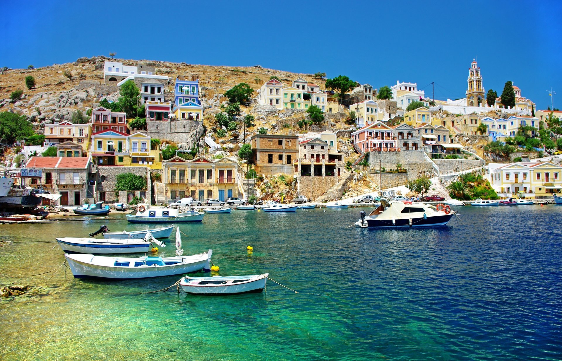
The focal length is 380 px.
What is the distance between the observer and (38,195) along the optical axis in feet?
157

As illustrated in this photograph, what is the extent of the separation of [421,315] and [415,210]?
1034 inches

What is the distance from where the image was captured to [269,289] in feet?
56.2

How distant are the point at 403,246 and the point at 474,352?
17.2 m

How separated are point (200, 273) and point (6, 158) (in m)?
62.2

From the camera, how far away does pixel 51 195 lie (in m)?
49.4

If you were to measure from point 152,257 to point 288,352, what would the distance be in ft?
35.5

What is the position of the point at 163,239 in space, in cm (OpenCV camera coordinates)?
(-975, 489, 3200)

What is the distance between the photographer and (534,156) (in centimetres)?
7931

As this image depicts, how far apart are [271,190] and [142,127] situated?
2768cm

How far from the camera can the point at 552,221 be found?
41344mm

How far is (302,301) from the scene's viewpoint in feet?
51.0

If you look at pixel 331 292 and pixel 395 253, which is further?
pixel 395 253

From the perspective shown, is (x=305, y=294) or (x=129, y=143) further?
(x=129, y=143)

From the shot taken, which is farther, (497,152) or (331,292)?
(497,152)

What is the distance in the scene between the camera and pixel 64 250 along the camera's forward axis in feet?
76.0

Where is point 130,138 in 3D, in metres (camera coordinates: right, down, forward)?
(-25.02, -7.00, 63.91)

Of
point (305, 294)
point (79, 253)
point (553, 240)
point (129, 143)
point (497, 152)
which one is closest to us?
point (305, 294)

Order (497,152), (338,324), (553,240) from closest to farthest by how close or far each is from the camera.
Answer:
1. (338,324)
2. (553,240)
3. (497,152)

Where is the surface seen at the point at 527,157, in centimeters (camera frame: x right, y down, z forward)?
(5064, -481, 7900)

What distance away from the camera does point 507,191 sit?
70.1 meters

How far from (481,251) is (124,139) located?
5590 cm

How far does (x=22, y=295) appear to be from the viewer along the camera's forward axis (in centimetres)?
1630
